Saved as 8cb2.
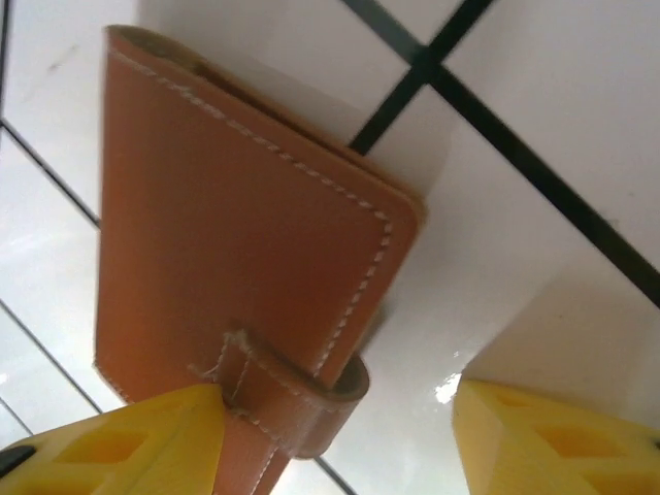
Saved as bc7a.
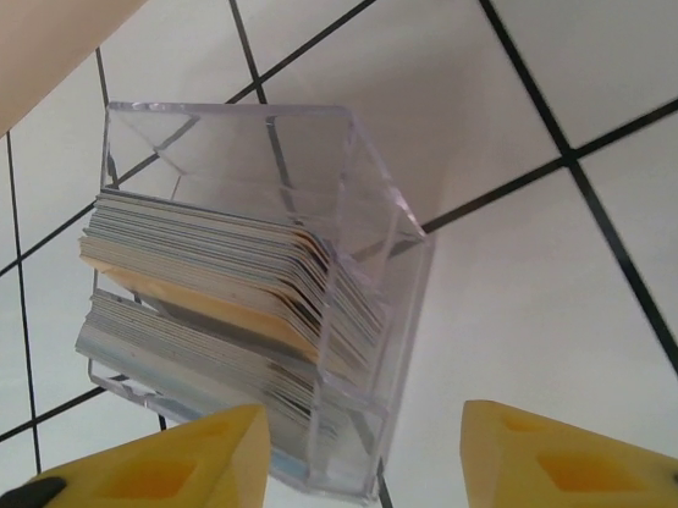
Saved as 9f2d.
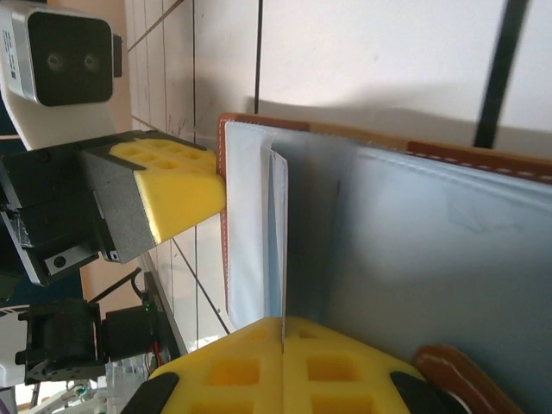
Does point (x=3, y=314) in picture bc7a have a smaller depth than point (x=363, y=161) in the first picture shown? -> No.
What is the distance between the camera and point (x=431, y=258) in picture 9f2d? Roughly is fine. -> Roughly 7 cm.
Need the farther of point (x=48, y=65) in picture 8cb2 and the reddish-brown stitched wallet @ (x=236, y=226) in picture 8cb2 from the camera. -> Point (x=48, y=65) in picture 8cb2.
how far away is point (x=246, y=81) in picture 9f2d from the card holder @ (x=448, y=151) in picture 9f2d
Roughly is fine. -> Roughly 11 cm.
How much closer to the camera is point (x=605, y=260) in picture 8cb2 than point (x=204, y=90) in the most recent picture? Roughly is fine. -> 14 cm.
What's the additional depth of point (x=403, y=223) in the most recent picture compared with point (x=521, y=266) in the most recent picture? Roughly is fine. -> Roughly 2 cm.
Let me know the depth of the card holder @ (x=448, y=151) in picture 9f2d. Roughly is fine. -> Roughly 6 cm.
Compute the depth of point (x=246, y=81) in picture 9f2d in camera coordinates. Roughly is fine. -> Roughly 15 cm.
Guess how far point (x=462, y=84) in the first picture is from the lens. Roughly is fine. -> Roughly 7 cm.
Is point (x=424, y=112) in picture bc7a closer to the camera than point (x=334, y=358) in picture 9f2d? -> No.
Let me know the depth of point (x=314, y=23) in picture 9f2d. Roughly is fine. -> Roughly 10 cm.
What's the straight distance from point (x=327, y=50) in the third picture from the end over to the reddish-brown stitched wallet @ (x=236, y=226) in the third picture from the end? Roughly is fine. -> Roughly 4 cm.
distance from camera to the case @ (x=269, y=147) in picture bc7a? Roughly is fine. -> Roughly 21 cm.
